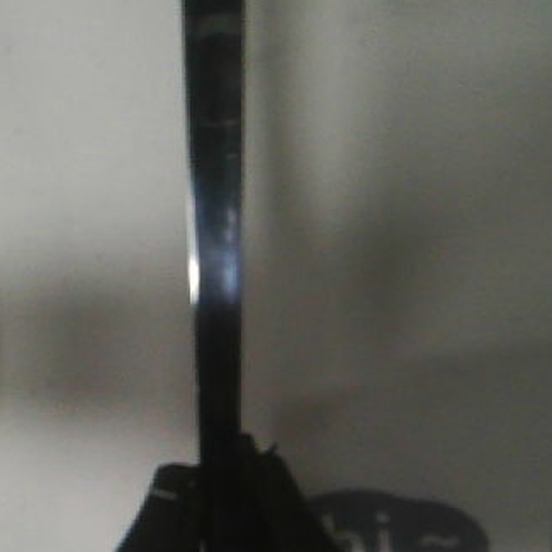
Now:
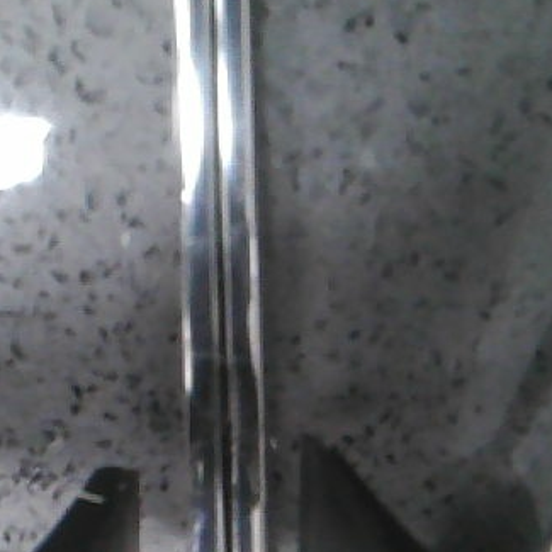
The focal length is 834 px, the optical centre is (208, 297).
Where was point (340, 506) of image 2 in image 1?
on the gripper
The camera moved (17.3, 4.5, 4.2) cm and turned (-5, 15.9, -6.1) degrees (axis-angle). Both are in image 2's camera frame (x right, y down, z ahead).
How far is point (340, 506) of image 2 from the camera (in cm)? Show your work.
Match in image 1: it moves with the camera, so can't triangulate
Depth ≈ 9.7 cm
